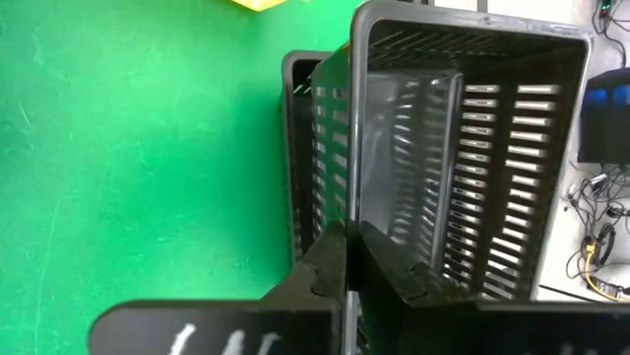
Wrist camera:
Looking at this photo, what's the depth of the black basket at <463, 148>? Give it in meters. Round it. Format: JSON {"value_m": 0.18}
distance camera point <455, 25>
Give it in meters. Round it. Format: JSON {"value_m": 0.10}
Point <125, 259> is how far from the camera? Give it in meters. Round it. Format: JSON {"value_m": 0.17}
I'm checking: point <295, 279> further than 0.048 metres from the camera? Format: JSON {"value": true}
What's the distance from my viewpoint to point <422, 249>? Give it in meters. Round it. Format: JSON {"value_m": 0.19}
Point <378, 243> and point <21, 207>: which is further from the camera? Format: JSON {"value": "point <21, 207>"}
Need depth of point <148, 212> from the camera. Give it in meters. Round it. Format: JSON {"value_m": 0.17}
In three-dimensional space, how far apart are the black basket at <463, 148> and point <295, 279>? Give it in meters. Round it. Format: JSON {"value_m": 0.15}
